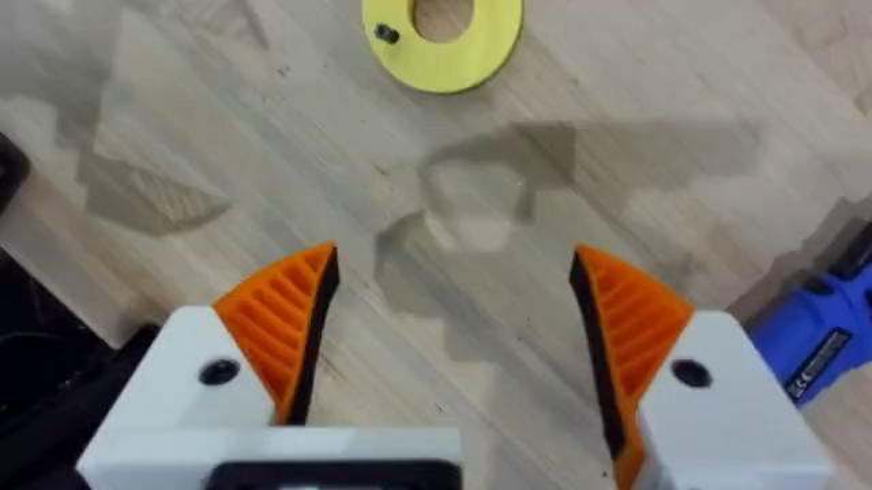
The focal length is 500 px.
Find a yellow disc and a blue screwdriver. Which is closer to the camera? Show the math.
Yellow disc: pixel (443, 27), depth ≈ 28.9 cm
Blue screwdriver: pixel (818, 327), depth ≈ 26.1 cm
Compare the depths: 26.1 < 28.9
Closer: blue screwdriver
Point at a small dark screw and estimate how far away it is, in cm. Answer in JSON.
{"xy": [386, 33], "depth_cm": 26.8}
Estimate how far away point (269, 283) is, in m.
0.177
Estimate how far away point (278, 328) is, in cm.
16.3
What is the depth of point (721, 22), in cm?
27.2
